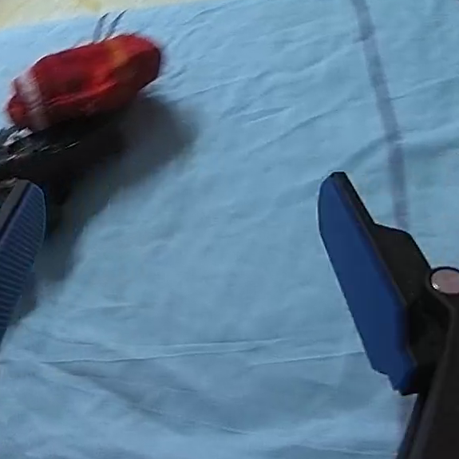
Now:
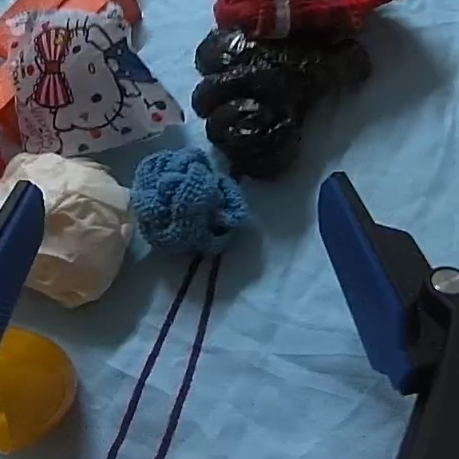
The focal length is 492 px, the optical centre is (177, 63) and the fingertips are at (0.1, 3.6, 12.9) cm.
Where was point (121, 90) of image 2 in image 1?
out of view
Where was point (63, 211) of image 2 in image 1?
out of view
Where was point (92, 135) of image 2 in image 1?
out of view
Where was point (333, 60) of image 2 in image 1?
[88, 139]
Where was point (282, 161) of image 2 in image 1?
[45, 221]
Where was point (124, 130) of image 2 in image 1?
out of view
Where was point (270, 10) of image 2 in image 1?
[25, 110]
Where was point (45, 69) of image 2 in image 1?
out of view
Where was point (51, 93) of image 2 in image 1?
out of view
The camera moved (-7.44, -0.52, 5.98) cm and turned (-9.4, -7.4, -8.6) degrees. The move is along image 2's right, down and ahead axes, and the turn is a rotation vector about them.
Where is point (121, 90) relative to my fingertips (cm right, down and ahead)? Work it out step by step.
In image 1: out of view, so can't triangulate
Depth ≈ 17.6 cm
Right of the camera = (x − centre x) × depth / focal length = (121 − 177) × 17.6 / 492 = -2.0 cm
Down from the camera = (y − centre y) × depth / focal length = (90 − 63) × 17.6 / 492 = 1.0 cm
From the fingertips = (right, down, depth) − fingertips = (-2.0, 1.0, 17.6) − (0.1, 3.6, 12.9) = (-2.1, -2.6, 4.7) cm
Would the fingertips close on that exact spot? no
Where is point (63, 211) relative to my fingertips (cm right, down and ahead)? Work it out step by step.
In image 1: out of view, so can't triangulate
Depth ≈ 14.4 cm
Right of the camera ≈ -3.5 cm
Down from the camera ≈ 4.5 cm
From the fingertips = (right, down, depth) − fingertips = (-3.5, 4.5, 14.4) − (0.1, 3.6, 12.9) = (-3.6, 0.9, 1.5) cm
Would the fingertips close on that exact spot? maybe
